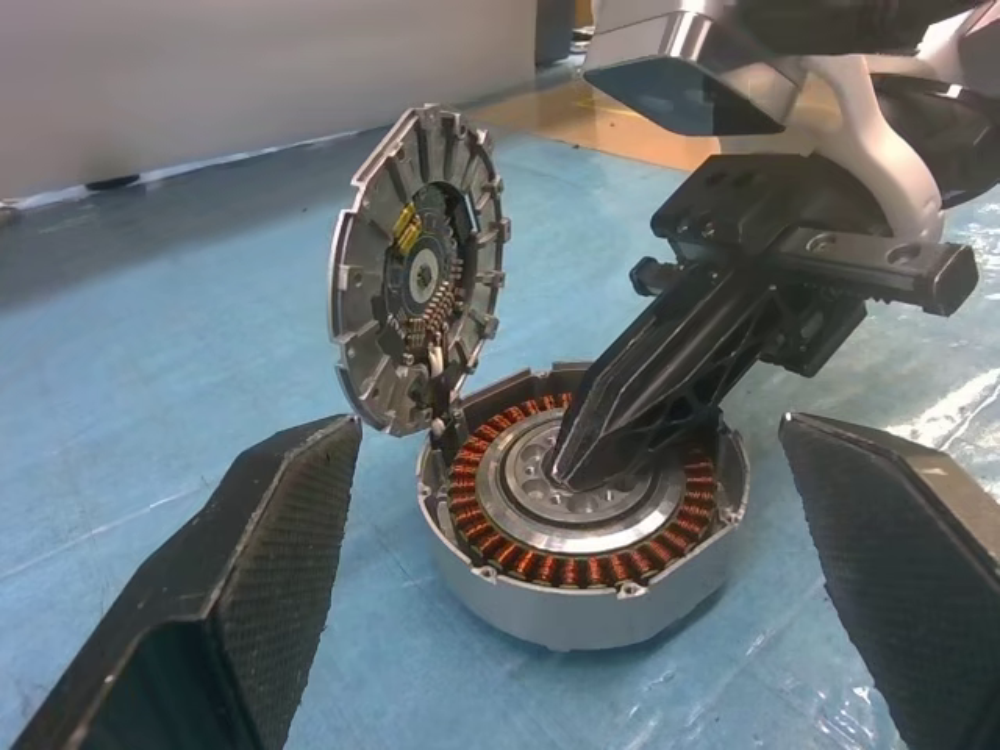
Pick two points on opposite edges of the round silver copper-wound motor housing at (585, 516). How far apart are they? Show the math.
Physical size ≈ 9.2 cm
Opposite edges: (425, 446), (724, 578)
Size in the image = √((724 − 425)² + (578 − 446)²) = 327 px
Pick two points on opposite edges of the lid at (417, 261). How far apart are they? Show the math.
Physical size ≈ 8.7 cm
Opposite edges: (397, 435), (436, 106)
Size in the image = √((436 − 397)² + (435 − 106)²) = 331 px
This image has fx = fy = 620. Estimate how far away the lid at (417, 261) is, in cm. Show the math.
Distance from the camera = focal length × physical size / size in the image = 620 × 8.7 / 331 = 16.3 cm
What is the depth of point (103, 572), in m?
0.20
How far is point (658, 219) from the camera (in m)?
0.18
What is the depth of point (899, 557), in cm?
7.4
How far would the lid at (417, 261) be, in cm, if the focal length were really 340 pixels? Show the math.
Distance from the camera = focal length × physical size / size in the image = 340 × 8.7 / 331 = 8.9 cm
